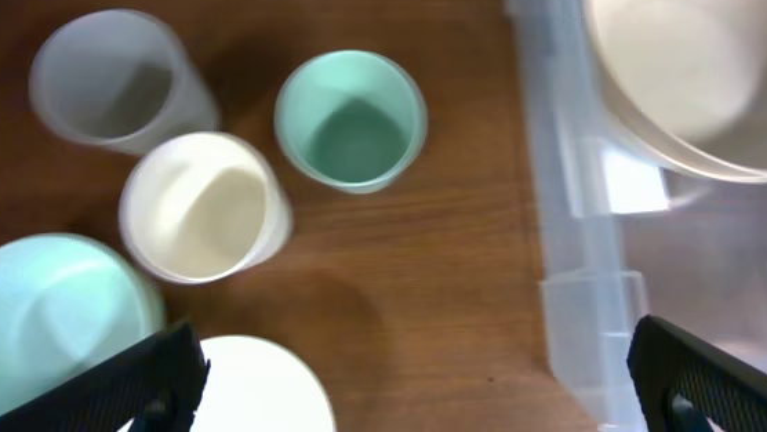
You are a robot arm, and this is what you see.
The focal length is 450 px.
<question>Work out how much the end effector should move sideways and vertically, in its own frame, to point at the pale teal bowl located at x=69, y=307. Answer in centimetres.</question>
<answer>Left by 23.2 cm, then down by 12.8 cm.</answer>
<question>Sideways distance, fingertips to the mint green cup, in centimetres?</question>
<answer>Left by 4.8 cm.</answer>
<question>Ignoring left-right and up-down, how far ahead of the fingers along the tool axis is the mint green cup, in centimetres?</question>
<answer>About 23.0 cm.</answer>
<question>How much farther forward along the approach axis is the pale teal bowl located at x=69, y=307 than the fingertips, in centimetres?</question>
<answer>About 15.5 cm.</answer>
